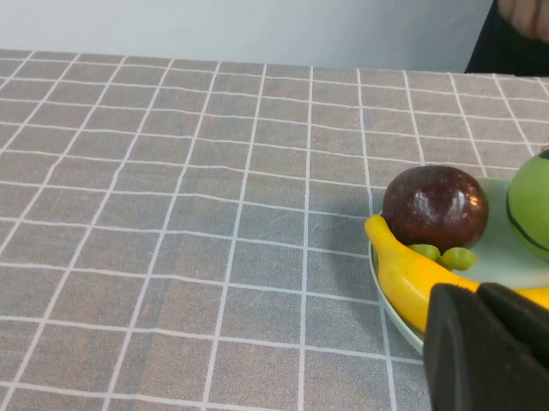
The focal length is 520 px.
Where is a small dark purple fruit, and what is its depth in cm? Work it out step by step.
Pixel: (435, 205)
Opposite edges: (384, 194), (486, 220)
Size in the image = sqrt((486 - 384)^2 + (220 - 194)^2) = 105 px
Real size: about 6.2 cm
Depth = focal length * real size / size in the image = 520 * 6.2 / 105 = 30.7 cm
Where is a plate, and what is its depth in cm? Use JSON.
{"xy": [506, 263], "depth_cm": 34.5}
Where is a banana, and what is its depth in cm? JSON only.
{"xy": [407, 274], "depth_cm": 28.5}
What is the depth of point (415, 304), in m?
0.278
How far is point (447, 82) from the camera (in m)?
0.535
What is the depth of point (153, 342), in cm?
28.6
